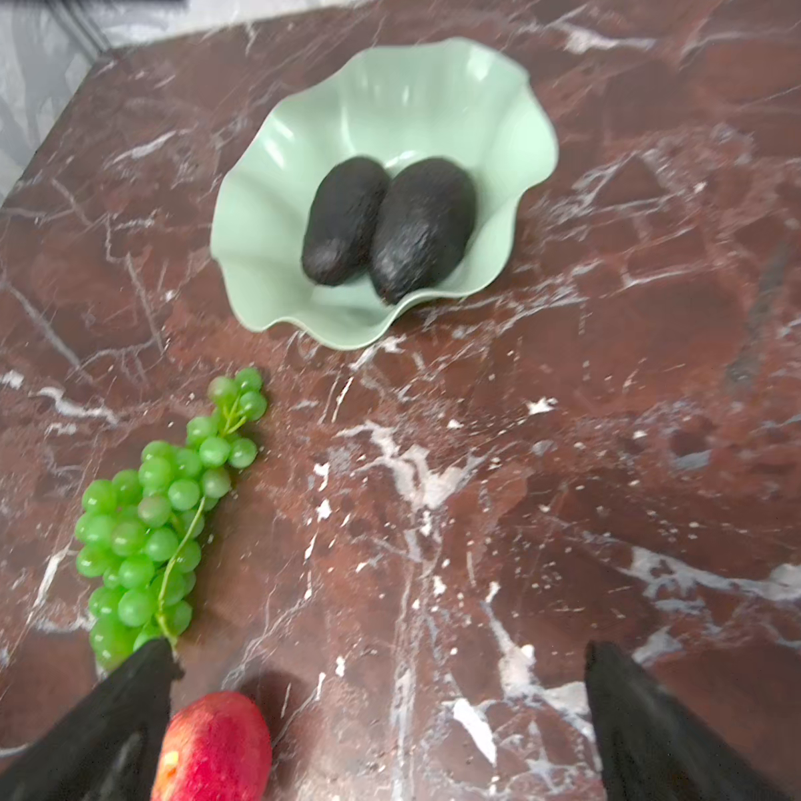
[request] Which sideways direction, as seen in the image, moves the gripper away from the red apple-like fruit at <217, 755>?
A: left
B: right
[reply] B
[request] Does the dark avocado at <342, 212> lie more than 40 cm away from the gripper's fingertips in a direct line?
A: No
B: Yes
[reply] A
[request] Seen from the camera, does the dark avocado have to move closer or farther to get over to the red apple-like fruit at <217, 755>?
A: farther
B: closer
[reply] B
